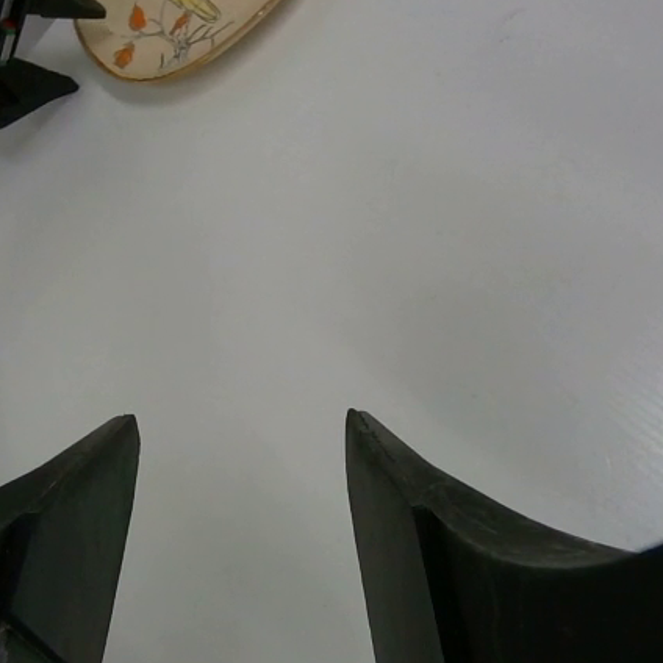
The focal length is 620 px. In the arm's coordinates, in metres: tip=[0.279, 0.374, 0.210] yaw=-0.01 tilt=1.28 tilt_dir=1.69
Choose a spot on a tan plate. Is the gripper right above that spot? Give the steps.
Tan plate: at (189, 7)
Going straight down, the gripper lands at: (402, 508)
Offset right in the picture ~ -0.114 m
Offset up in the picture ~ 0.357 m
Picture right, in the arm's axes = (cos(yaw), sin(yaw)) = (cos(-0.01), sin(-0.01)) = (1.000, -0.010)
Picture up, in the arm's axes = (-sin(yaw), cos(yaw)) = (0.010, 1.000)
Move = offset right * picture right + offset up * picture up = -0.114 * (1.000, -0.010) + 0.357 * (0.010, 1.000) = (-0.110, 0.358) m
New position = tip + move = (0.279, 0.374) + (-0.110, 0.358) = (0.169, 0.732) m
Length of the move = sqrt((-0.110)**2 + 0.358**2) = 0.375 m
Lined up (within 0.02 m)? 0.375 >= 0.02, so no
